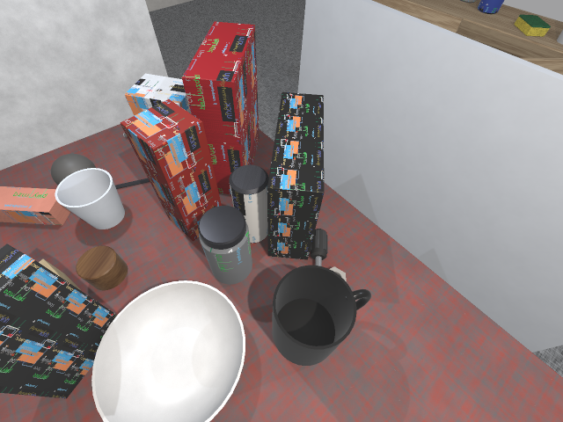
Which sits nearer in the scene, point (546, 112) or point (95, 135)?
point (546, 112)

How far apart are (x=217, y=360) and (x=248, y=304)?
0.080m

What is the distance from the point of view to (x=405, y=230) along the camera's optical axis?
92.3 centimetres

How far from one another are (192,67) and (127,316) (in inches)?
13.00

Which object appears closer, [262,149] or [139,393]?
[139,393]

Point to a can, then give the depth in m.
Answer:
(251,199), 0.370 m

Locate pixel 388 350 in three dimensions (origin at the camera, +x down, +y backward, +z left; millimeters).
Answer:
(187, -379, -143)

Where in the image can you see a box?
[296, 176]

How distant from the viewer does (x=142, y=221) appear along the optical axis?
0.485 meters

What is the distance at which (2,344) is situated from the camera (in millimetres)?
237

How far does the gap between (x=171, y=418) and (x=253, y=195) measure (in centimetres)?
27.1

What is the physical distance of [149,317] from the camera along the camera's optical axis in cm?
37.7

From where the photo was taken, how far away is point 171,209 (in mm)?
426

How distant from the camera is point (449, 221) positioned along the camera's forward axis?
2.549 feet

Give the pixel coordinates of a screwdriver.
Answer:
(319, 246)

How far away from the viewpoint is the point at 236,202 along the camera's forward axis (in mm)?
387

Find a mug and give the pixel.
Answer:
(313,313)

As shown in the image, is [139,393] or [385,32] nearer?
[139,393]

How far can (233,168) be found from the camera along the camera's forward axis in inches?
18.46

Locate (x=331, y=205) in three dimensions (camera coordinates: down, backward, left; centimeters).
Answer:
(-1.1, -52.0, -9.2)

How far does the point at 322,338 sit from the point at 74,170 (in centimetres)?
47.8
